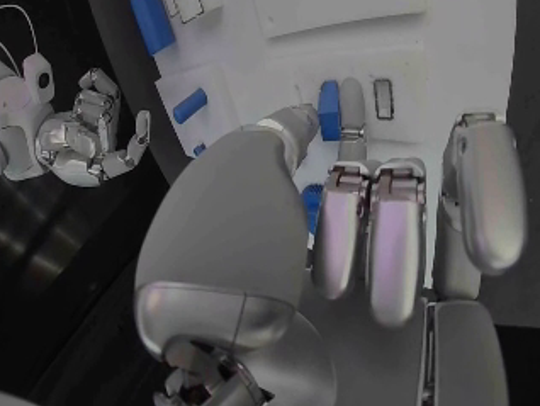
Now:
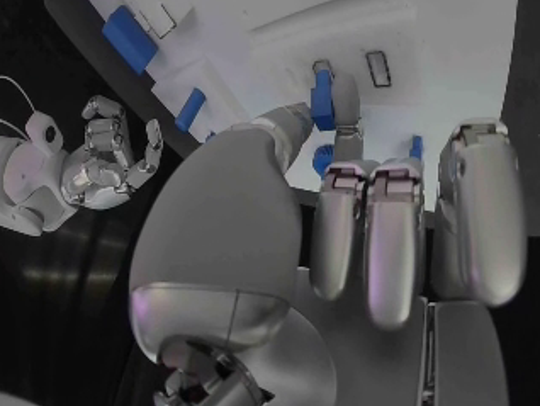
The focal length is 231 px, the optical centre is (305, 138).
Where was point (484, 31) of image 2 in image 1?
[482, 76]
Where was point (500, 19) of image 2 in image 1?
[496, 65]
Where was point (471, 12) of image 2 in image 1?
[471, 56]
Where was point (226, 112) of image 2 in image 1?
[224, 123]
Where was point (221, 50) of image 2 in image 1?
[236, 56]
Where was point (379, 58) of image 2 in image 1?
[385, 87]
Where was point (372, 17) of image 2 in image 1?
[384, 46]
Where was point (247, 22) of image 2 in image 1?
[269, 29]
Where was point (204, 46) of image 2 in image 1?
[221, 48]
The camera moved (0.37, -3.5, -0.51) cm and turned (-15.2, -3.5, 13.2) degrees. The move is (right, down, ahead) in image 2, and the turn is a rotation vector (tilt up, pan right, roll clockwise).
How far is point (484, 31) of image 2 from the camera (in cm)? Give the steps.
In image 1: (482, 76)
Lens distortion: too large to triangulate
Depth ≈ 9.5 cm
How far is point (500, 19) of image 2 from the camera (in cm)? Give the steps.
In image 1: (496, 65)
Lens distortion: too large to triangulate
Depth ≈ 8.7 cm
